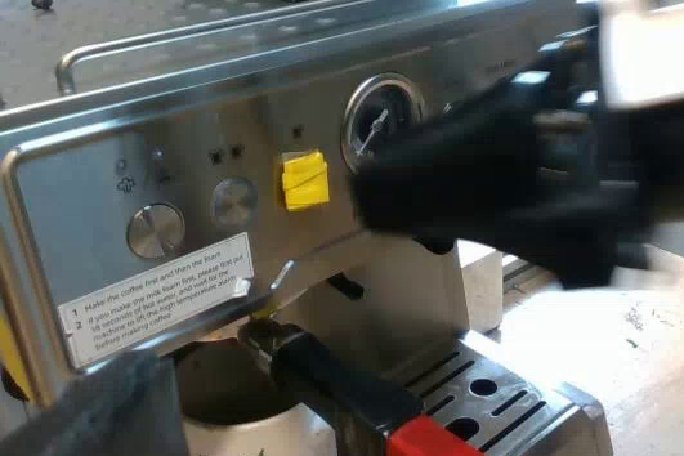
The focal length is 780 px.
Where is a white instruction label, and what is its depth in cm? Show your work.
Pixel: (155, 299)
Edges: (65, 338), (252, 264)
Apparent size = sqrt((252 - 65)^2 + (338 - 264)^2) = 201 px
Physical size ≈ 6.9 cm
Distance from the camera = focal length * physical size / apparent size = 780 * 6.9 / 201 = 26.8 cm
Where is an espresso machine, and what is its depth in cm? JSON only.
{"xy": [193, 141], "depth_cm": 26.6}
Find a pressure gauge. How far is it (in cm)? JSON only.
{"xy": [379, 116], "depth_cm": 32.4}
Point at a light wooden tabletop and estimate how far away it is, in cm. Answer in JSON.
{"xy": [656, 335], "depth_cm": 66.7}
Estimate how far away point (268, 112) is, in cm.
28.4
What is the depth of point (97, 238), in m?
0.251
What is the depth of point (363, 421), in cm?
28.9
